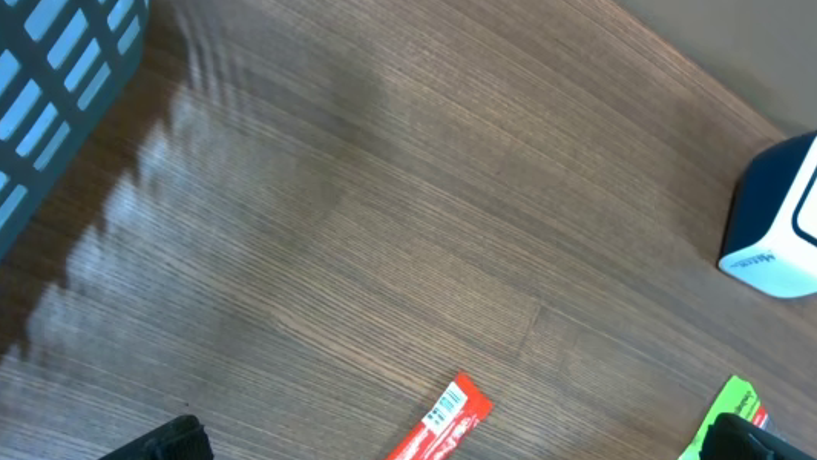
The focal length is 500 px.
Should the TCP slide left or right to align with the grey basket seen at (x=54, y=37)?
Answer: left
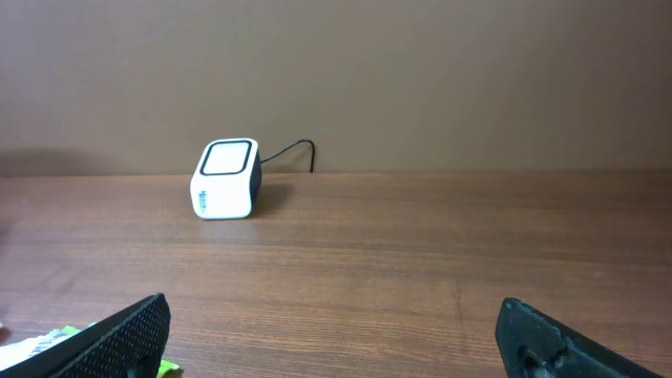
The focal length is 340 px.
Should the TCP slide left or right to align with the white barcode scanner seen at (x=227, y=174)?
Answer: left
